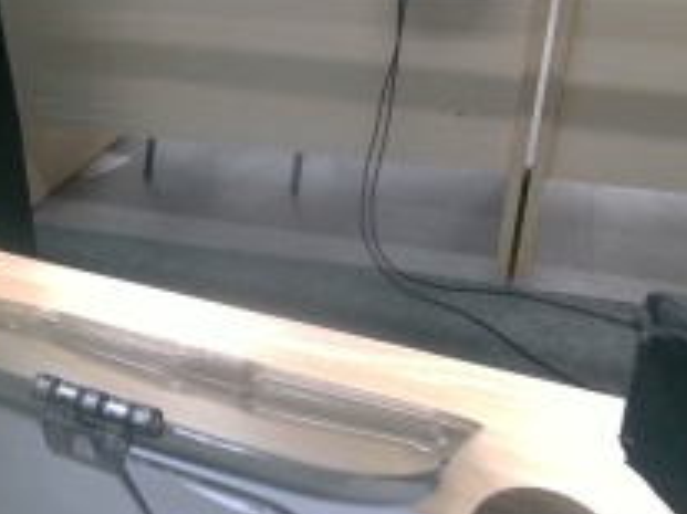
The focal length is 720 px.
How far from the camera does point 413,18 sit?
1.24 meters

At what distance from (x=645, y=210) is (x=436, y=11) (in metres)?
0.79

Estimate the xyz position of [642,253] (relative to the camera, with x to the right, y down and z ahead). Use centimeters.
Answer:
(60.5, -0.5, 159.5)

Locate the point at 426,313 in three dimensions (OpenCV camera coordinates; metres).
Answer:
(0.153, 0.110, 1.429)

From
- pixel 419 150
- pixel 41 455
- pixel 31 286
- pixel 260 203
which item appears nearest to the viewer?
pixel 41 455

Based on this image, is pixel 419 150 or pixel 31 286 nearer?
pixel 31 286

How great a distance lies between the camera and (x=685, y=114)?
4.084ft

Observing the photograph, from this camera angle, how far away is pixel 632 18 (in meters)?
1.19

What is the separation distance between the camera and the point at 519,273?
4.919 feet

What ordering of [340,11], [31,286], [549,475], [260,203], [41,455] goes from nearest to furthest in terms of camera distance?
[41,455], [549,475], [31,286], [340,11], [260,203]

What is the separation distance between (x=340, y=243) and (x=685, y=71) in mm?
729

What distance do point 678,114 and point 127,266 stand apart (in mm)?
1092

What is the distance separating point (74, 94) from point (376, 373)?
138.4cm

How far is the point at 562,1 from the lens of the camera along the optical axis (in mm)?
1189

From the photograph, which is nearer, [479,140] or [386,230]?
[479,140]

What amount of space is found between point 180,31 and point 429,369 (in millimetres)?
1195

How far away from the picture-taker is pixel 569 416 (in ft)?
1.02

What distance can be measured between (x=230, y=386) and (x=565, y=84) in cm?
108.6

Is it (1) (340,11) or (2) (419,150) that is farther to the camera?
(2) (419,150)

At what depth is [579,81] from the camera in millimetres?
1257

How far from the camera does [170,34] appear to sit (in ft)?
4.52

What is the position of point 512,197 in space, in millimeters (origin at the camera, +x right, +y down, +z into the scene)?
(304, -109, 1397)

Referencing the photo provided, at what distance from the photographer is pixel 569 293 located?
1488mm
